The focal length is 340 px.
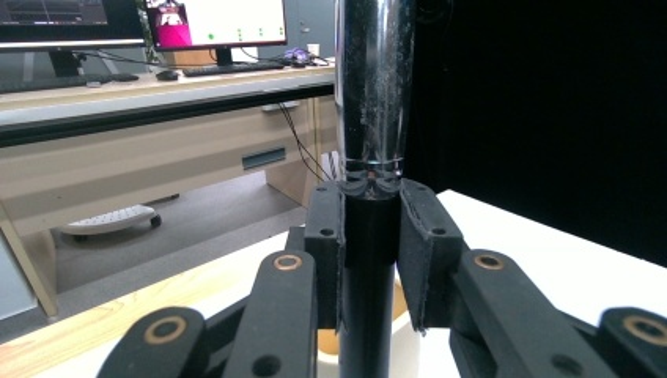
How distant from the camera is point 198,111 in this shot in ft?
3.287

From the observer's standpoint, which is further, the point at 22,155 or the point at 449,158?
the point at 449,158

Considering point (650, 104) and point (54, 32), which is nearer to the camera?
point (650, 104)

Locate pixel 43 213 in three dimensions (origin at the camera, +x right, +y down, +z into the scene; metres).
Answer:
(-0.959, 0.083, 1.116)

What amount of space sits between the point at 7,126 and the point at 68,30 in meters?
0.728

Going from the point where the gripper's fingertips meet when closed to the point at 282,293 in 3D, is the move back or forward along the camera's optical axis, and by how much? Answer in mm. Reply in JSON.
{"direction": "back", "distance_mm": 52}

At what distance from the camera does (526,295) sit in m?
0.060

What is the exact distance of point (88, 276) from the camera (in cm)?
141.3

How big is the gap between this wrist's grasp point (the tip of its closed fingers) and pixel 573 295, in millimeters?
354

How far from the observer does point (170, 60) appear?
1.645 metres

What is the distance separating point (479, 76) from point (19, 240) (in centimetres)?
163.7

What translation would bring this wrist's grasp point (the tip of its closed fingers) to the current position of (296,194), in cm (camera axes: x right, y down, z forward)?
(-22.3, 2.7, 182.2)

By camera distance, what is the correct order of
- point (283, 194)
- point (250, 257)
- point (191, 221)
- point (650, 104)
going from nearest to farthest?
point (250, 257) → point (650, 104) → point (191, 221) → point (283, 194)

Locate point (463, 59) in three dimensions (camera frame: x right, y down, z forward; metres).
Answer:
(0.470, -0.471, 1.240)

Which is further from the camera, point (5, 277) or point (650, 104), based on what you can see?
point (5, 277)

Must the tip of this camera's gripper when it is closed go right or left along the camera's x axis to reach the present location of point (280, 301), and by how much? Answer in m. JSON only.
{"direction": "left", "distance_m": 0.019}

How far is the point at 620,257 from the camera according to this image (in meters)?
0.405

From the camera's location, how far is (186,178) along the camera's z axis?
1.367m

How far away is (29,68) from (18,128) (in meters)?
1.069

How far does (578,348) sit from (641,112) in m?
1.142

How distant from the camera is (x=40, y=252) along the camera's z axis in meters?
1.296

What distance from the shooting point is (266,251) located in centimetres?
47.9

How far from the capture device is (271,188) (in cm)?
216.5

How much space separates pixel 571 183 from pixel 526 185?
14.7cm

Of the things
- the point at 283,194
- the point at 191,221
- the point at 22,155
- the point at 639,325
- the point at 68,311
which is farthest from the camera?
the point at 283,194

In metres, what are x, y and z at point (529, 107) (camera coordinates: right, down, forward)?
(0.627, -0.259, 1.092)

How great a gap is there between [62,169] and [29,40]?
54.7cm
